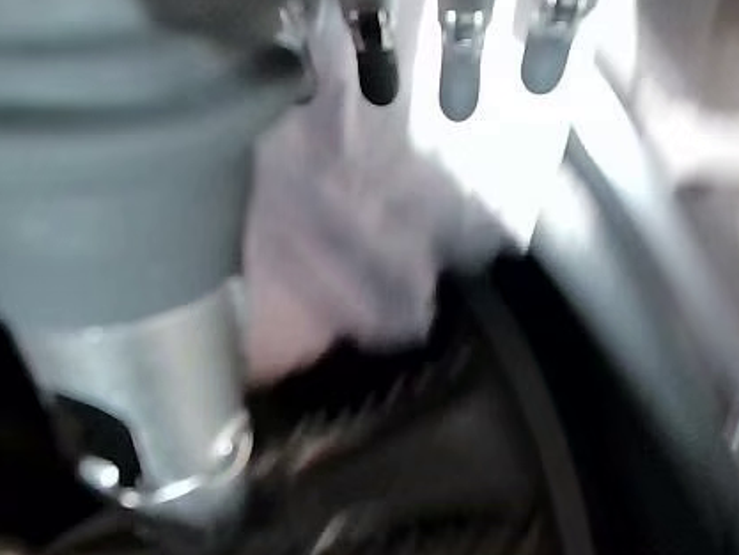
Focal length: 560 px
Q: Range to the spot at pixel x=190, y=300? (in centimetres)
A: 8.9 cm
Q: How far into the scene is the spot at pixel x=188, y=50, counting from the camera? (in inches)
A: 2.4 in
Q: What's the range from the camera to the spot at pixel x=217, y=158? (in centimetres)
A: 7.3 cm
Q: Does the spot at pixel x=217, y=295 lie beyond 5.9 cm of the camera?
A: Yep
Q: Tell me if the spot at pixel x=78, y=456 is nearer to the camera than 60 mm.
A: Nope
